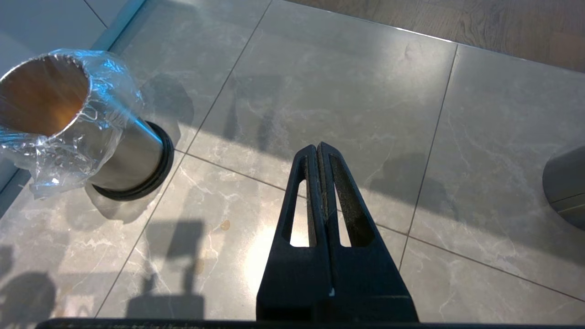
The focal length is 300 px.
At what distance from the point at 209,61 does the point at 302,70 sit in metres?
0.266

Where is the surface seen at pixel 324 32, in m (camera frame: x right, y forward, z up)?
(0.085, 0.824, 0.380)

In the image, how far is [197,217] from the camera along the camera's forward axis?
67.1cm

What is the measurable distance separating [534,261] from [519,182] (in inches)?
6.65

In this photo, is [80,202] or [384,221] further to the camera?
[80,202]

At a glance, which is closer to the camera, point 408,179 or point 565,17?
point 408,179

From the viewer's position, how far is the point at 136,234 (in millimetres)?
667

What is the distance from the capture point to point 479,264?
59.5 centimetres

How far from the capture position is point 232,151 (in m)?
0.718

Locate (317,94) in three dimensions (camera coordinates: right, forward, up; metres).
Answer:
(0.059, 0.758, 0.186)

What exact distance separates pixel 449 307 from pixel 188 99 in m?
0.773

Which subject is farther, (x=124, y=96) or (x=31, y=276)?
(x=31, y=276)

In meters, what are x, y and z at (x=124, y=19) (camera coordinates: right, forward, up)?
(-0.499, 0.845, 0.429)

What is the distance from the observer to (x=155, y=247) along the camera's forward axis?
2.148 ft

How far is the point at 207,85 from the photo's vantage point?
0.787 m

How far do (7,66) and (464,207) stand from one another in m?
1.013

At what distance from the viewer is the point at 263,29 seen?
0.840 metres

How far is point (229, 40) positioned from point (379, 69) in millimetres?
430

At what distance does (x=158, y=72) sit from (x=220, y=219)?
1.514 feet

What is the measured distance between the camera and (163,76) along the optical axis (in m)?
0.805

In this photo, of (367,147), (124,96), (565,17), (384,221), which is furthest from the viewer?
(565,17)

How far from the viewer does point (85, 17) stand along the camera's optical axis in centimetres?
69.4

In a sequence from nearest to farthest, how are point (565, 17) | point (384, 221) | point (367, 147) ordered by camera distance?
1. point (384, 221)
2. point (367, 147)
3. point (565, 17)
